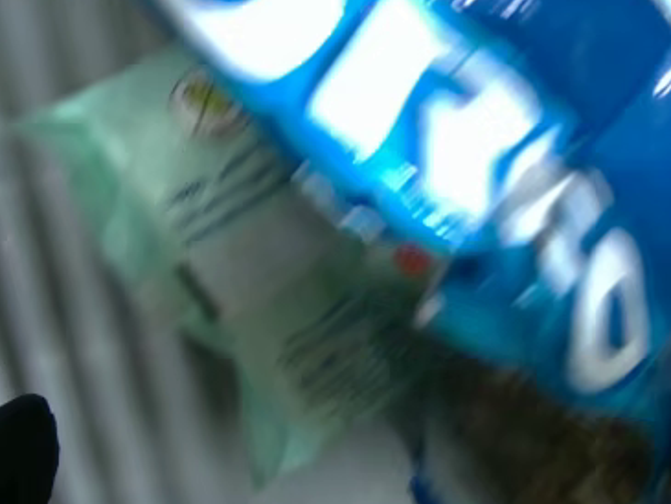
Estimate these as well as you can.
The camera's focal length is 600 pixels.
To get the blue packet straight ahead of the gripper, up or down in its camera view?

up

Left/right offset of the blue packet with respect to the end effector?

right by 1.0 cm

